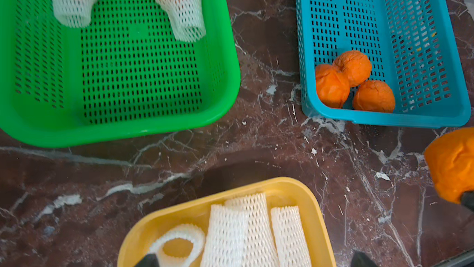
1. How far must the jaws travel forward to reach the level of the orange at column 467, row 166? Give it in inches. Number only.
4.3
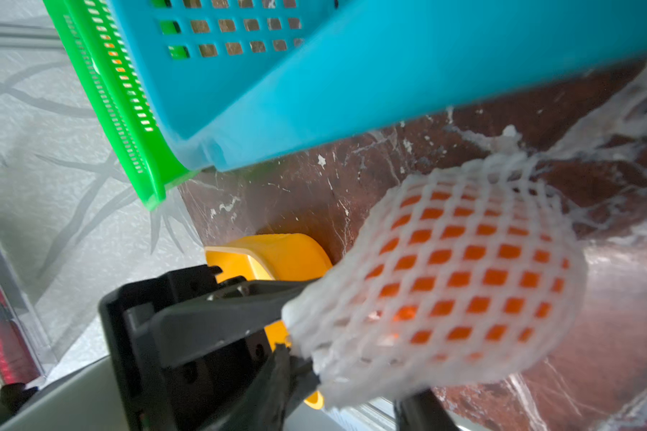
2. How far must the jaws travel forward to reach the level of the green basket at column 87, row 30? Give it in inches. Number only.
8.0
